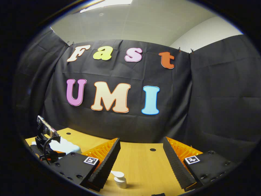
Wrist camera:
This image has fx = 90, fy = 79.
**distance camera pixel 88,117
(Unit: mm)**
The depth is 792 millimetres.

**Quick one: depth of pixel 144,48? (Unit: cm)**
94.4 centimetres from the camera.

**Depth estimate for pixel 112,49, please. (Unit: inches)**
36.2 inches or so.

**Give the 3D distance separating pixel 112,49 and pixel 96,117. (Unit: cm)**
roughly 92.2 centimetres

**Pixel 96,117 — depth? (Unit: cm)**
I'd say 79.8 centimetres.

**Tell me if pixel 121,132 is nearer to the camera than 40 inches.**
yes

